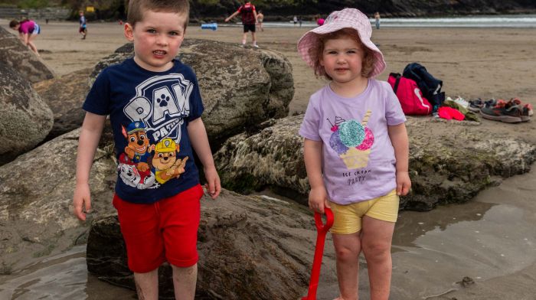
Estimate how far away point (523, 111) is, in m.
6.133
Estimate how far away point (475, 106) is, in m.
6.656
